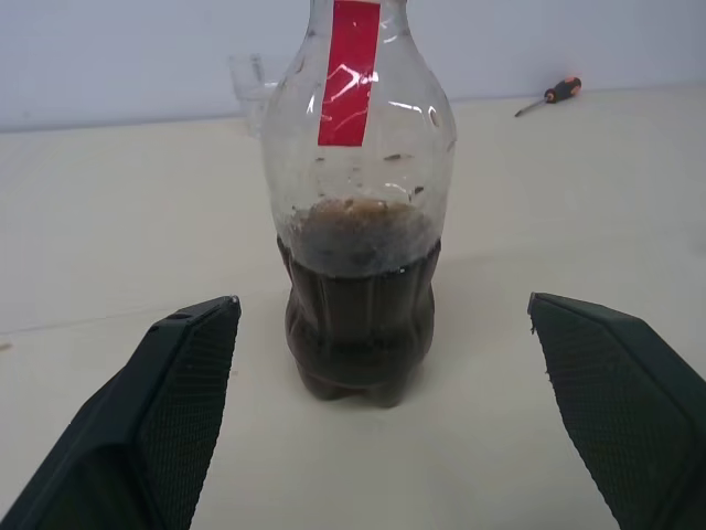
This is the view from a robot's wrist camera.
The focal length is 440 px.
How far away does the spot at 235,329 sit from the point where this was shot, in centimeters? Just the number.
10.2

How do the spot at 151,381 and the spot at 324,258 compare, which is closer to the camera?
spot at 151,381

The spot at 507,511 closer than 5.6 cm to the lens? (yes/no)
no

